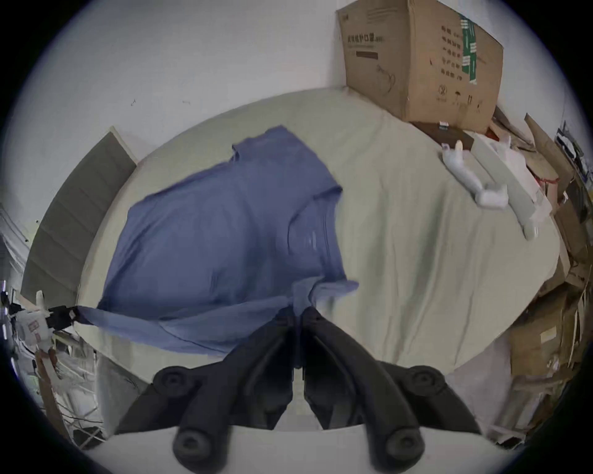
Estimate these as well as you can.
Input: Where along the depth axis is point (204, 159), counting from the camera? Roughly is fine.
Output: I'd say 47 cm.
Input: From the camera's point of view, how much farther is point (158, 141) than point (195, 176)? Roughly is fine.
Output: Point (158, 141) is 41 cm farther back.
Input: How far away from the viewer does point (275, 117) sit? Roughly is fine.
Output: The depth is 54 cm.
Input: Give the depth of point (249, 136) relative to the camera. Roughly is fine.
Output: I'd say 49 cm.
